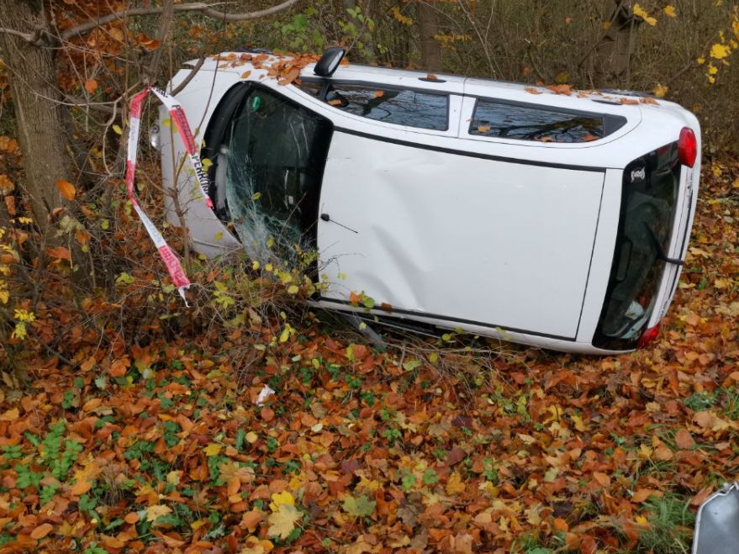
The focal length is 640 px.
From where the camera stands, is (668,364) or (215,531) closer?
(215,531)

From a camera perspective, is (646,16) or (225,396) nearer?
(225,396)

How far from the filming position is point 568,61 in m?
7.76

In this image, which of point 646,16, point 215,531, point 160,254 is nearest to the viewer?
point 215,531

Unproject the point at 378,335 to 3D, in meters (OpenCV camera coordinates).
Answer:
(0.07, 0.40, 4.52)

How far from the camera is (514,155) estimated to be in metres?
3.68

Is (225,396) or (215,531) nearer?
(215,531)

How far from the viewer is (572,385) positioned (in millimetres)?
4206

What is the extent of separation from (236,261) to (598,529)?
105 inches

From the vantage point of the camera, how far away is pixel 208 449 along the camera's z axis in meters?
3.63

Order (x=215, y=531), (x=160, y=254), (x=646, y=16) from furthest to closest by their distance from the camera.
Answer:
1. (x=646, y=16)
2. (x=160, y=254)
3. (x=215, y=531)

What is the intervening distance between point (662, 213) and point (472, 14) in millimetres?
5109

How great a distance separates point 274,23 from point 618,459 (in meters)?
7.07

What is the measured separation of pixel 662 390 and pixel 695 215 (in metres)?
3.90

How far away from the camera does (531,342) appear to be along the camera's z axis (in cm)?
408

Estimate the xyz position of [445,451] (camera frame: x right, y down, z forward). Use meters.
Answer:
(0.44, 1.02, 3.79)

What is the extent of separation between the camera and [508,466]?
11.8 feet

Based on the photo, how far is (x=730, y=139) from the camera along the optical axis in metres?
8.40

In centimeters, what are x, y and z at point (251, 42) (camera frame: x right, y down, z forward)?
(-165, -329, 891)

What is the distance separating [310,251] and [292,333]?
653 mm

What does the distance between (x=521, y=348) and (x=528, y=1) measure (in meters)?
5.30

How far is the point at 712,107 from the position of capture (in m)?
8.16

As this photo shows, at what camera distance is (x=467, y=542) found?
3.01 meters
